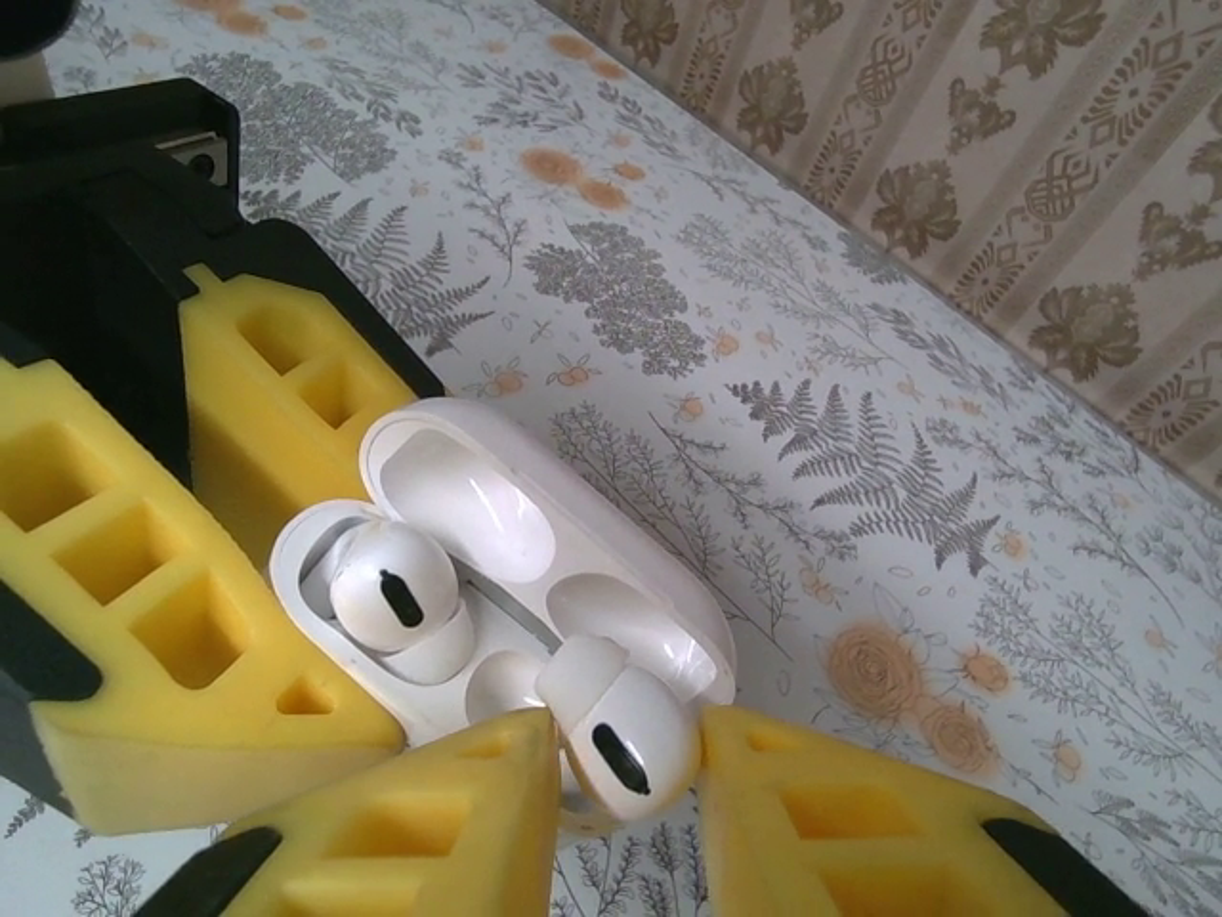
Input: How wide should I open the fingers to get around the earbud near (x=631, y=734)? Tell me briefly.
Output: Roughly 0.6 inches.
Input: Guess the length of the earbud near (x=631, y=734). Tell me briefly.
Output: My estimate is 0.9 inches.
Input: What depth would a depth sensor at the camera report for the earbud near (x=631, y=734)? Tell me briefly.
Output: I'd estimate 3.4 inches.
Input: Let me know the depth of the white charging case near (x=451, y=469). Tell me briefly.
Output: 3.7 inches from the camera.
